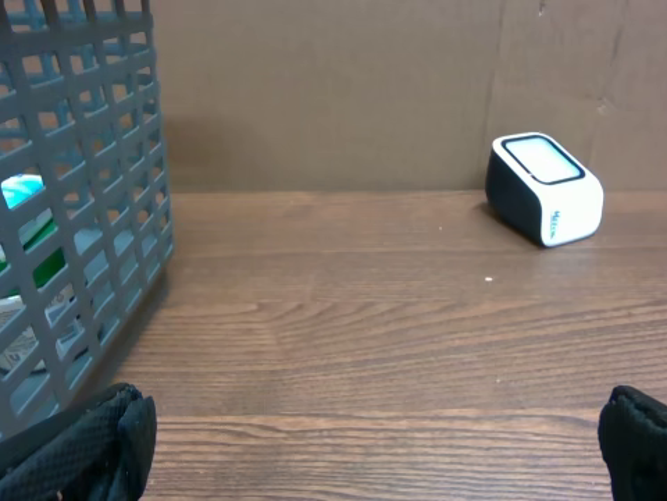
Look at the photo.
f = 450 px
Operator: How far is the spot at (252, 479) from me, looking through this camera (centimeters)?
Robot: 26.5 centimeters.
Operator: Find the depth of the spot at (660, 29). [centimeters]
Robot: 50.7 centimeters.
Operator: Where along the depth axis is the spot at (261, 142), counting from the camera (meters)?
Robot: 0.610 meters.
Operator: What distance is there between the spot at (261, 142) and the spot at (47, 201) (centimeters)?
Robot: 39.9 centimeters.
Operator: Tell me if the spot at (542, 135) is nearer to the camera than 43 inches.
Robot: Yes.
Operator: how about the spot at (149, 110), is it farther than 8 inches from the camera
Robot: Yes.
